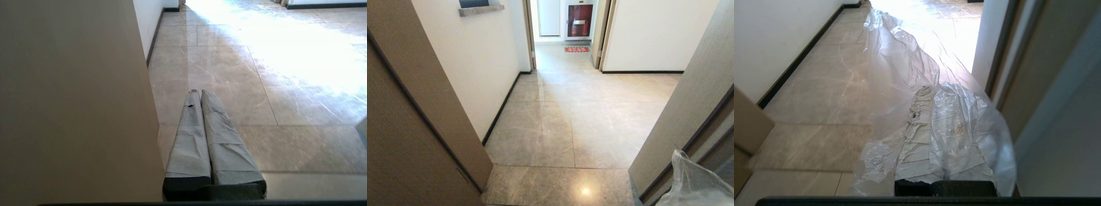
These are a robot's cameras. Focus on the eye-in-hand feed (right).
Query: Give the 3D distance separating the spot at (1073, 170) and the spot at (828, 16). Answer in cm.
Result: 210.3
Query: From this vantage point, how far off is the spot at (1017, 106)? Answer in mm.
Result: 420
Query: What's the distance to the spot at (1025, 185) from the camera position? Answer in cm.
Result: 59.0
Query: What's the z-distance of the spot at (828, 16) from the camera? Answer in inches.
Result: 71.0
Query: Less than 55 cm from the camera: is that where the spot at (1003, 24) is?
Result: yes
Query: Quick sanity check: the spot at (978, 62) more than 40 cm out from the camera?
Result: yes
